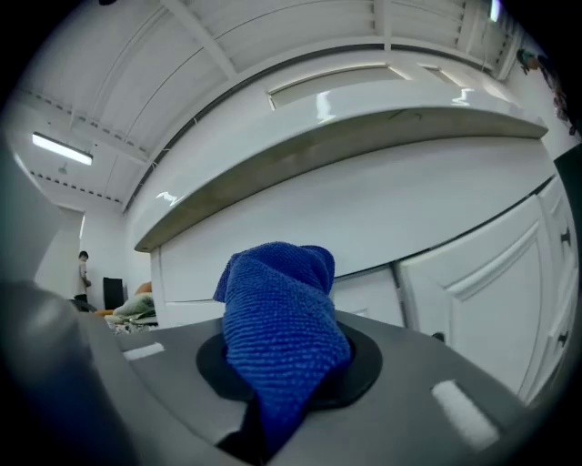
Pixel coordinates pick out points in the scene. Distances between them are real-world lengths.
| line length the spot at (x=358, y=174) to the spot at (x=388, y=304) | 10 cm |
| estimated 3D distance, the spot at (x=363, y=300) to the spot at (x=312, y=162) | 11 cm |
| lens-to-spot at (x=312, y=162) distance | 10 cm |
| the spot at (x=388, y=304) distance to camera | 8 cm |
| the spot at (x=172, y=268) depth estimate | 15 cm |
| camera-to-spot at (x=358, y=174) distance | 10 cm |
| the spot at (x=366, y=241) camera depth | 9 cm |
